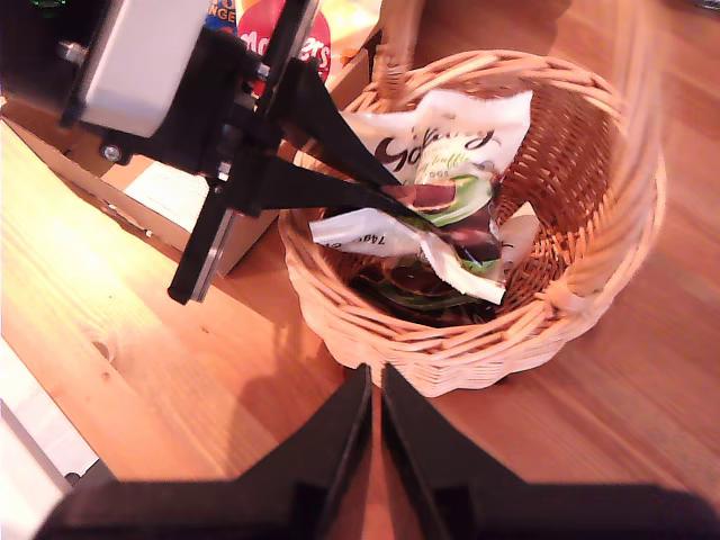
### The cardboard box near (x=354, y=73) or the white Galaxy bag near (x=450, y=140): which one is nearer the camera? Answer in JSON.
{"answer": "white Galaxy bag"}

### Find the distance between the surface at (x=162, y=259) and the woven basket near (x=495, y=339). In inches, please. Answer in JSON.
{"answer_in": 10.9}

### which one is more distant the woven basket near (x=495, y=339) or the surface at (x=692, y=336)
Answer in JSON.
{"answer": "surface at (x=692, y=336)"}

### Give an estimate of the distance between the cardboard box near (x=354, y=73) and the white Galaxy bag near (x=450, y=140). In inches, please. Answer in JSON.
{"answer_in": 6.4}

### In terms of depth, which comes first from the camera: the surface at (x=218, y=342) or the surface at (x=444, y=123)? Answer in JSON.
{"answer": "surface at (x=444, y=123)"}

